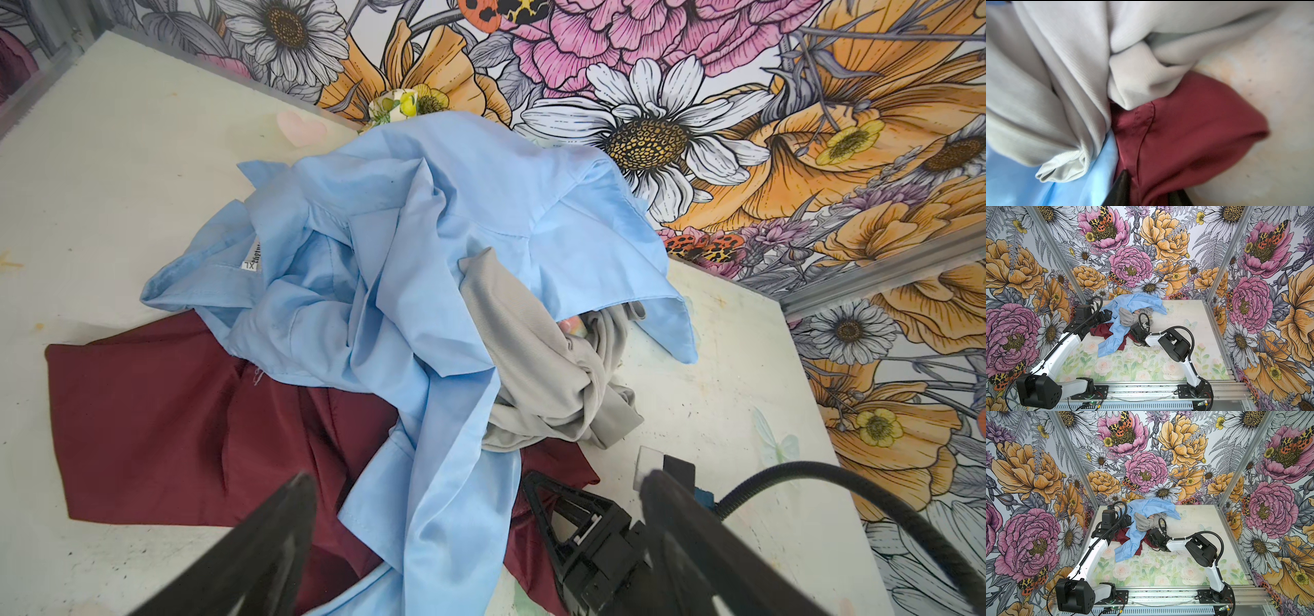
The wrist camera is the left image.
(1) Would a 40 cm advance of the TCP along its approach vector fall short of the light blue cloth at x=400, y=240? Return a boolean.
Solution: False
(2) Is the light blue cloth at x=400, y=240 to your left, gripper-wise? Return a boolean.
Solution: True
